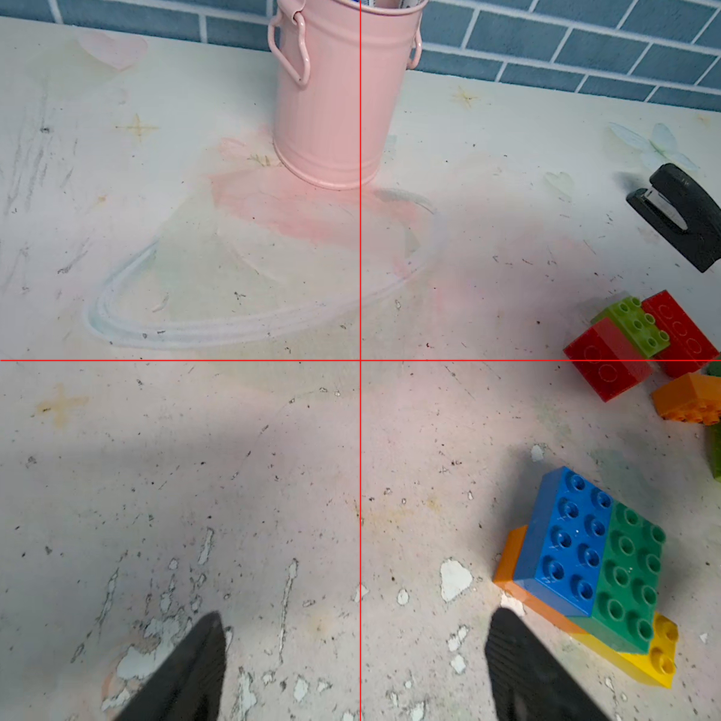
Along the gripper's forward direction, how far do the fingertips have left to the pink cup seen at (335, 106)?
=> Ignoring sideways offset, the pink cup seen at (335, 106) is ahead of the fingertips along the gripper's axis by 266 millimetres.
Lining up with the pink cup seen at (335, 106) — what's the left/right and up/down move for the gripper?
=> In the plane perpendicular to the gripper's axis, the tool must move to align with the pink cup seen at (335, 106) by 15 millimetres left and 122 millimetres up.
